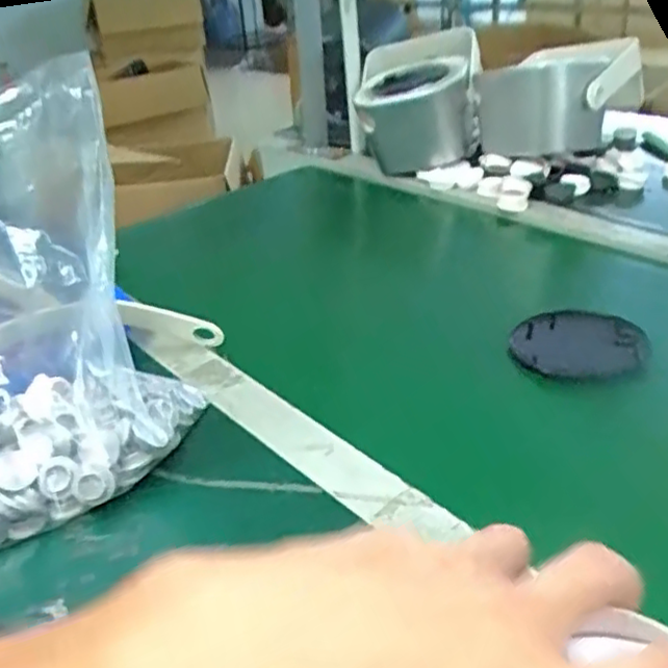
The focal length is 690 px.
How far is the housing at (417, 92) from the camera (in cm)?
95.2
